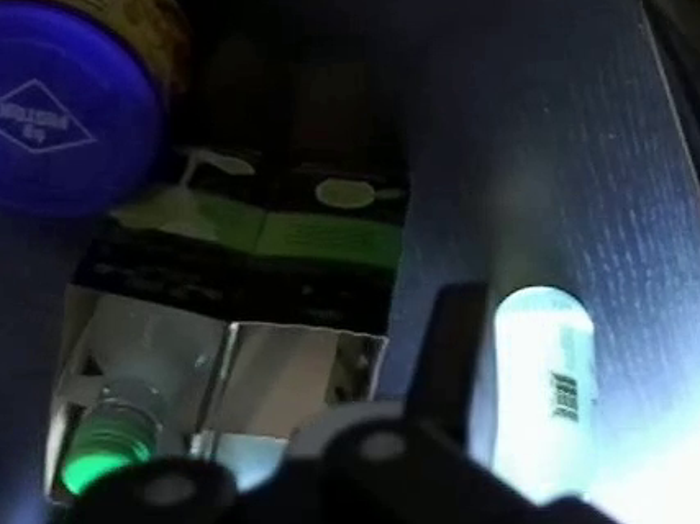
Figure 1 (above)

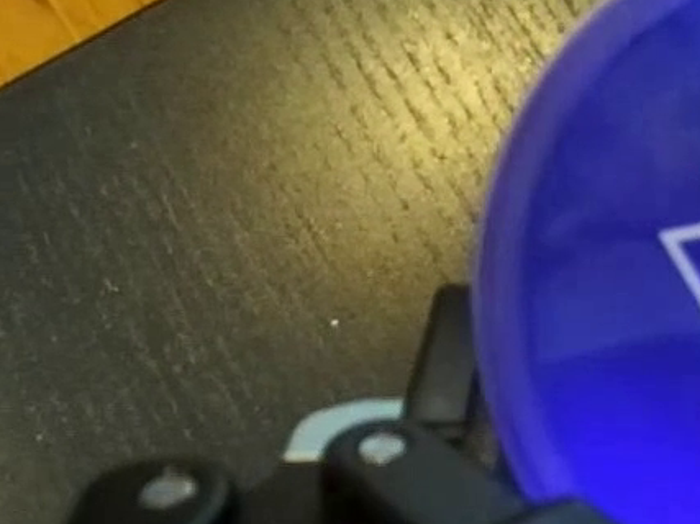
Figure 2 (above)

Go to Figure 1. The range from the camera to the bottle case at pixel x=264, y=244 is 18.8 inches.
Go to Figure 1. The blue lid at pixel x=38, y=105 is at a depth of 18.2 inches.
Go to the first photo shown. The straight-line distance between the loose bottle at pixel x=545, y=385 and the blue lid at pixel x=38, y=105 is 10.2 inches.
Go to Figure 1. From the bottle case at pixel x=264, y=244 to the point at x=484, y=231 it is 4.6 inches.
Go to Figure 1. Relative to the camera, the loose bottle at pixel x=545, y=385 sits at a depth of 22.5 inches.
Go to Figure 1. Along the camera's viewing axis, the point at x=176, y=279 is 17.9 inches out.
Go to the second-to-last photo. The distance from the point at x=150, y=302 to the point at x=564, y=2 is 7.8 inches.
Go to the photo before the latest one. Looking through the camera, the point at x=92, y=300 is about 17.7 inches away.
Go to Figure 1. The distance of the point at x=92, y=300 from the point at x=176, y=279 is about 1.1 inches.
